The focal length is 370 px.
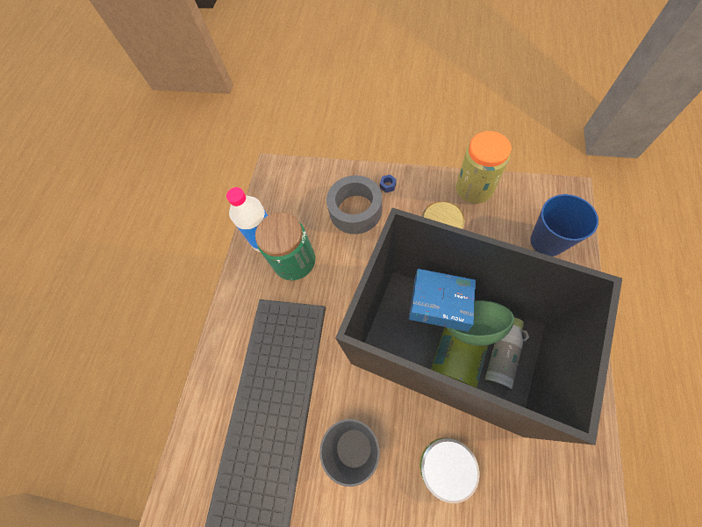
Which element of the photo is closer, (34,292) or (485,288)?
(485,288)

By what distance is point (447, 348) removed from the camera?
581 mm

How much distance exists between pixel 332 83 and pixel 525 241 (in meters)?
1.880

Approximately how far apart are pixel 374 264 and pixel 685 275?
1759 millimetres

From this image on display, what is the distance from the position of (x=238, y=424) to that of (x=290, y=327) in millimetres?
181

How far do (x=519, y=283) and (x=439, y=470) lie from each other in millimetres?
304

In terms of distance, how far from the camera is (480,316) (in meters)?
0.586

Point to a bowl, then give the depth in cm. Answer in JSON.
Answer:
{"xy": [486, 324], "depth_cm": 57.6}

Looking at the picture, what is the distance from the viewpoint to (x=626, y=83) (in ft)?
5.081

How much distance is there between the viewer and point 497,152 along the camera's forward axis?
0.644m

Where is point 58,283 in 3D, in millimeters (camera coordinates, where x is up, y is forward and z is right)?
(-99, 1827, -1463)

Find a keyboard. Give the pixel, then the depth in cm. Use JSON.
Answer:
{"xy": [268, 418], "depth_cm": 61.3}

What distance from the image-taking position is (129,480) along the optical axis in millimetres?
1438

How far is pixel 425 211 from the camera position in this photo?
638mm

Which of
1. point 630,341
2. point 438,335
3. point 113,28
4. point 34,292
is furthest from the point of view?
point 113,28

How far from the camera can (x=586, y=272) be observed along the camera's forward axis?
455mm

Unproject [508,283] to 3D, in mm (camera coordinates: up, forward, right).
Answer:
(-30, 561, 242)

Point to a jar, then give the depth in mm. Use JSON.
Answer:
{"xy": [285, 246], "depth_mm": 618}

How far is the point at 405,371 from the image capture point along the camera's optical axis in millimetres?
465
